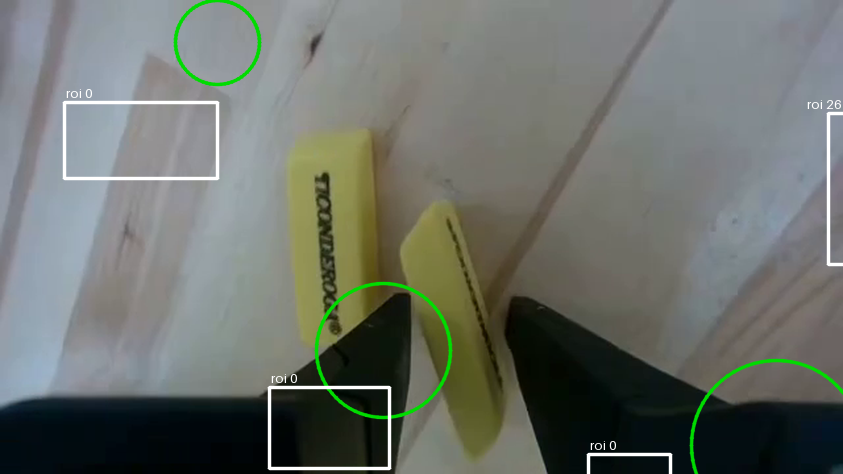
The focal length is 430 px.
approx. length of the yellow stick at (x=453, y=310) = 5.4cm
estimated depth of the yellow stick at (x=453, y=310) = 9.4cm
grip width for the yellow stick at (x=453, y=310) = 1.4cm
